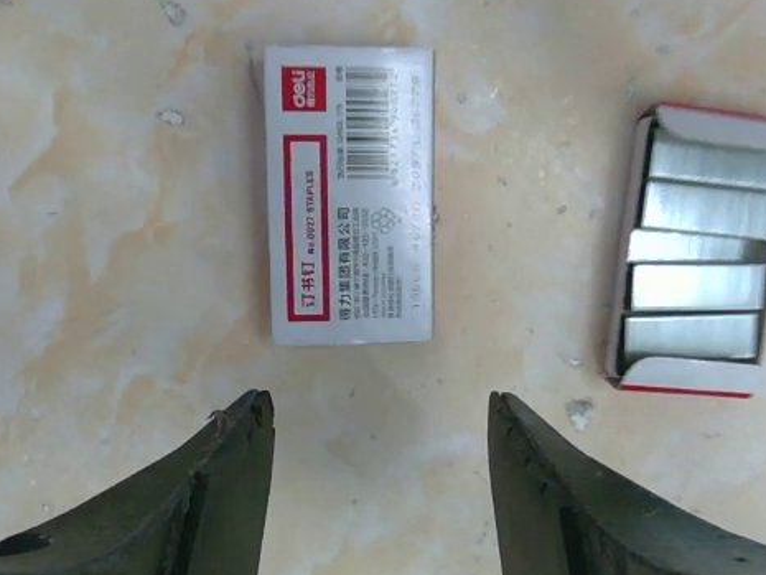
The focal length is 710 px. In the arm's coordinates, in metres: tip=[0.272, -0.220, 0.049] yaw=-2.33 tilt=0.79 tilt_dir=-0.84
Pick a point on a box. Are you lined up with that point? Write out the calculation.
Box: at (350, 96)
Going straight down, the gripper lands at: (368, 383)
Error right in the image ≈ -0.006 m
Error up in the image ≈ 0.069 m
Image right, in the arm's axes = (cos(yaw), sin(yaw)) = (cos(-2.33), sin(-2.33)) = (-0.688, -0.725)
Image up, in the arm's axes = (-sin(yaw), cos(yaw)) = (0.725, -0.688)
Move = error right · image right + error up · image up = -0.006 · (-0.688, -0.725) + 0.069 · (0.725, -0.688) = (0.054, -0.043) m
Target = tip + move = (0.272, -0.220) + (0.054, -0.043) = (0.326, -0.263) m
Length of the move = √(0.054² + (-0.043)²) = 0.069 m
Lined up (within 0.02 m)? 0.069 ≥ 0.02, so no
